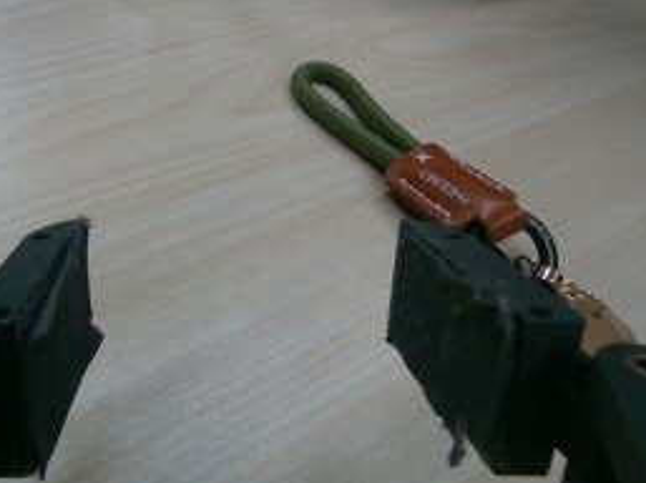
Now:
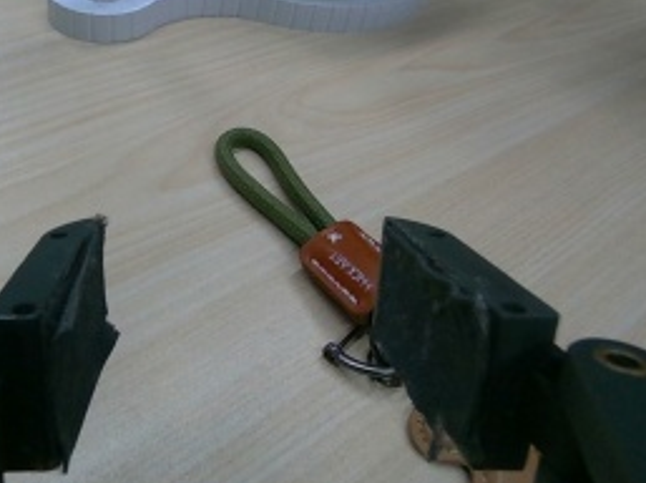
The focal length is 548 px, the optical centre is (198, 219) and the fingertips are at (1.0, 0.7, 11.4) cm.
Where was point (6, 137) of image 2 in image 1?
[78, 60]
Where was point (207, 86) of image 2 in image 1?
[279, 28]
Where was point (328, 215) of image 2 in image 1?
[414, 140]
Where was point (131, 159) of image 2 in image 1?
[205, 86]
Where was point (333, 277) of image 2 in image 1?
[423, 194]
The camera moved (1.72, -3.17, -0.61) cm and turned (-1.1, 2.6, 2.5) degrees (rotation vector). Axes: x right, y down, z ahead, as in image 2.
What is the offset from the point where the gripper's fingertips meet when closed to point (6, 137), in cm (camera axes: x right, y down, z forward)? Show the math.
Same point in image 1: (78, 60)
Lens distortion: small
Without the rotation = (78, 60) rotated by (1.1, -2.6, -2.5) degrees = (44, 53)
Parallax in y = 53 - 137 = -84 px
Pixels from centre = 53 - 219 = -166 px
Depth = (focal length · move down - pixels from centre · move ahead) / parallax = (548 · (-3.17) - (-166) · (-0.61)) / (-84) = (-1737.16 - 101.26) / (-84) = -1838.42 / (-84) = 21.9 cm
Right of the camera = (x - centre x) · depth / focal length = (6 - 198) · 21.9 / 548 = -7.7 cm
Down from the camera = (y - centre y) · depth / focal length = (137 - 219) · 21.9 / 548 = -3.3 cm
Offset = (right, down, depth) - fingertips = (-7.7, -3.3, 21.9) - (1.0, 0.7, 11.4) = (-8.7, -4.0, 10.5) cm
Would the fingertips close on that exact spot? no
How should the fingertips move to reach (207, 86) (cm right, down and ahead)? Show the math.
Same point in image 1: (279, 28)
Lens distortion: small
Without the rotation = (279, 28) rotated by (1.1, -2.6, -2.5) degrees = (246, 14)
Parallax in y = 14 - 86 = -72 px
Pixels from centre = 14 - 219 = -205 px
Depth = (focal length · move down - pixels from centre · move ahead) / parallax = (548 · (-3.17) - (-205) · (-0.61)) / (-72) = (-1737.16 - 125.05) / (-72) = -1862.21 / (-72) = 25.9 cm
Right of the camera = (x - centre x) · depth / focal length = (207 - 198) · 25.9 / 548 = 0.4 cm
Down from the camera = (y - centre y) · depth / focal length = (86 - 219) · 25.9 / 548 = -6.3 cm
Offset = (right, down, depth) - fingertips = (0.4, -6.3, 25.9) - (1.0, 0.7, 11.4) = (-0.6, -7.0, 14.5) cm
Would the fingertips close on that exact spot? no
